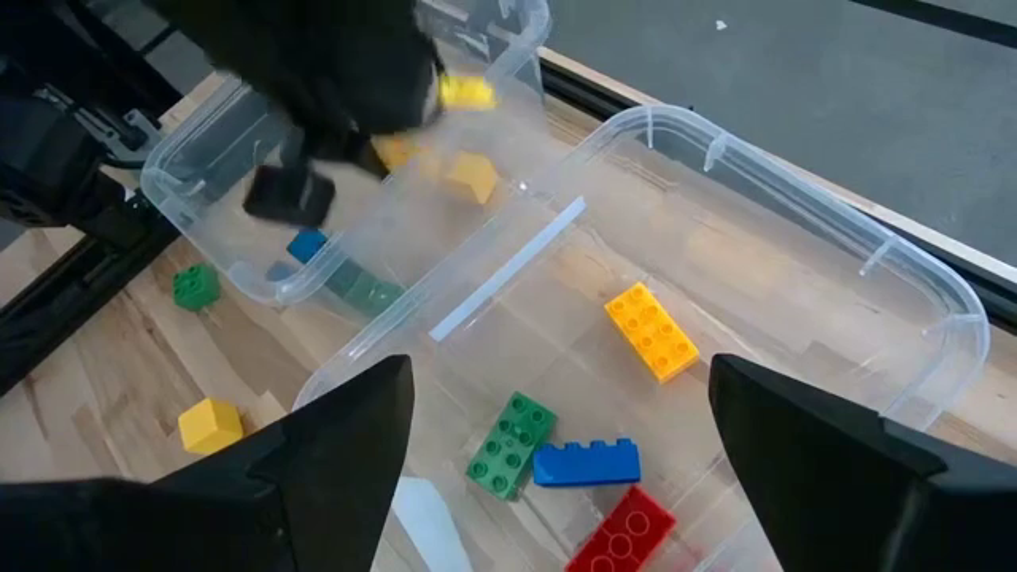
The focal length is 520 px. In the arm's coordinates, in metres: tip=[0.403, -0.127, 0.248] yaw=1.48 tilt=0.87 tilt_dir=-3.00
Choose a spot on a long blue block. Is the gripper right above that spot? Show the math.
Long blue block: at (601, 463)
Spot straight below the gripper: (636, 488)
Error right in the image ≈ -0.021 m
Error up in the image ≈ 0.016 m
Image right, in the arm's axes = (cos(yaw), sin(yaw)) = (cos(1.48), sin(1.48)) = (0.091, 0.996)
Image up, in the arm's axes = (-sin(yaw), cos(yaw)) = (-0.996, 0.091)
Move = error right · image right + error up · image up = -0.021 · (0.091, 0.996) + 0.016 · (-0.996, 0.091) = (-0.018, -0.019) m
Goal = tip + move = (0.403, -0.127) + (-0.018, -0.019) = (0.385, -0.146) m
Length of the move = √((-0.018)² + (-0.019)²) = 0.026 m
Lined up (within 0.02 m)? 0.026 ≥ 0.02, so no
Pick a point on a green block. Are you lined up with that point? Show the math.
Green block: at (520, 431)
Spot straight below the gripper: (636, 488)
Error right in the image ≈ -0.073 m
Error up in the image ≈ 0.039 m
Image right, in the arm's axes = (cos(yaw), sin(yaw)) = (cos(1.48), sin(1.48)) = (0.091, 0.996)
Image up, in the arm's axes = (-sin(yaw), cos(yaw)) = (-0.996, 0.091)
Move = error right · image right + error up · image up = -0.073 · (0.091, 0.996) + 0.039 · (-0.996, 0.091) = (-0.045, -0.069) m
Goal = tip + move = (0.403, -0.127) + (-0.045, -0.069) = (0.358, -0.196) m
Length of the move = √((-0.045)² + (-0.069)²) = 0.082 m
Lined up (within 0.02 m)? 0.082 ≥ 0.02, so no
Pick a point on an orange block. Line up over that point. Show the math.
Orange block: at (665, 348)
Spot straight below the gripper: (636, 488)
Error right in the image ≈ 0.027 m
Error up in the image ≈ 0.089 m
Image right, in the arm's axes = (cos(yaw), sin(yaw)) = (cos(1.48), sin(1.48)) = (0.091, 0.996)
Image up, in the arm's axes = (-sin(yaw), cos(yaw)) = (-0.996, 0.091)
Move = error right · image right + error up · image up = 0.027 · (0.091, 0.996) + 0.089 · (-0.996, 0.091) = (-0.086, 0.035) m
Goal = tip + move = (0.403, -0.127) + (-0.086, 0.035) = (0.317, -0.092) m
Length of the move = √((-0.086)² + 0.035²) = 0.093 m
Lined up before the move (within 0.02 m)? 0.093 ≥ 0.02, so no
